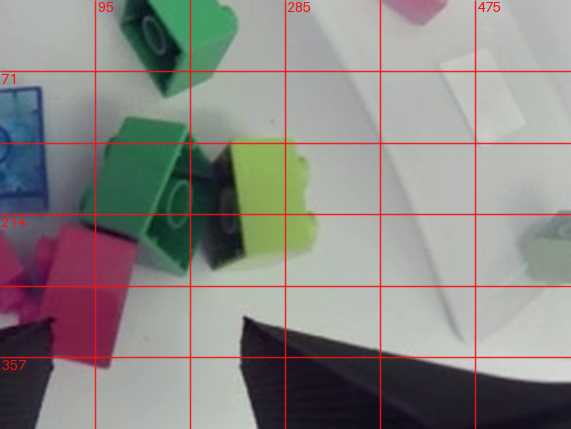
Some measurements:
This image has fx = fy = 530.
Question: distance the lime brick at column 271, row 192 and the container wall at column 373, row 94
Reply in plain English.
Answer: Just about 8.2 centimetres.

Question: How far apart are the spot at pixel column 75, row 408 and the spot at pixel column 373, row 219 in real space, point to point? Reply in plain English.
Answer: They're about 11.7 centimetres apart.

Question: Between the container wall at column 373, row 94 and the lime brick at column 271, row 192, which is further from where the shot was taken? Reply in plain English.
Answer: The farther one is the container wall.

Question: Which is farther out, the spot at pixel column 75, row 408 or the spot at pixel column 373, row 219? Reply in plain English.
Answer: That's the spot at pixel column 373, row 219.

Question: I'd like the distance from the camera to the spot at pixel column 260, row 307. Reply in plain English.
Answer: 16.5 centimetres.

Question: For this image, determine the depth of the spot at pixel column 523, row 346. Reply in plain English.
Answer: It's roughly 20.7 centimetres from the lens.

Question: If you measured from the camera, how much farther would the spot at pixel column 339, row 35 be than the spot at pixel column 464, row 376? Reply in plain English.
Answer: By about 12.2 centimetres.

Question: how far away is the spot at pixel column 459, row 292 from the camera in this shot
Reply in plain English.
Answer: The camera is 19.7 centimetres from the spot at pixel column 459, row 292.

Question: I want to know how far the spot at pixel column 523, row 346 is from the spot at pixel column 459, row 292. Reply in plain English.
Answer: Around 4.5 centimetres.

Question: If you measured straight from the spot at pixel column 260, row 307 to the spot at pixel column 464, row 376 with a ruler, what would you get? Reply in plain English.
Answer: It's about 9.4 centimetres.

